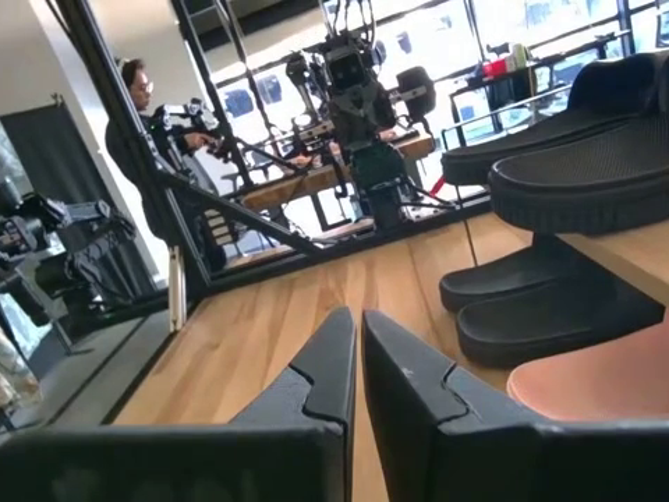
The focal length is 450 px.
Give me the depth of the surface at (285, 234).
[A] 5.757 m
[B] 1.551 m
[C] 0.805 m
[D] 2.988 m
C
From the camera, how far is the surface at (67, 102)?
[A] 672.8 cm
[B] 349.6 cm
B
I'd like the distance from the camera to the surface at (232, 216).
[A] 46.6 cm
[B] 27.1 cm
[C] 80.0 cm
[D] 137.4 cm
C
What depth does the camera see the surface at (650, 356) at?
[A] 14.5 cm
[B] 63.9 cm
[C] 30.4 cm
C
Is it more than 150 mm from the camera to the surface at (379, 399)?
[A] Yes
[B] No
B
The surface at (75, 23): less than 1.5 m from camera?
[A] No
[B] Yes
B
